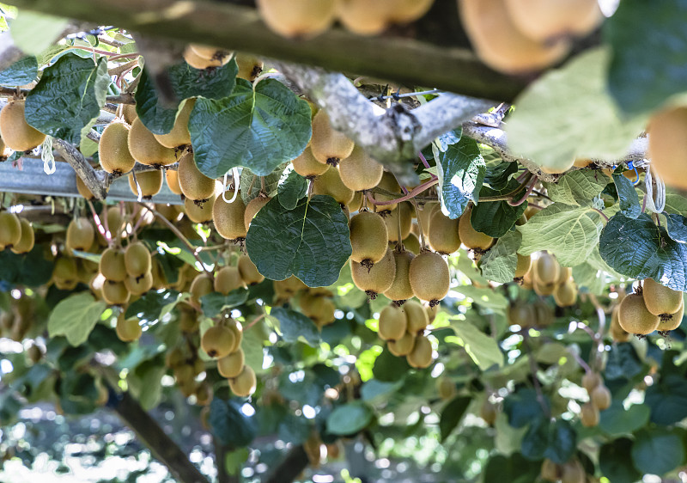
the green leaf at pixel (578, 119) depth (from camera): 89.3 cm.
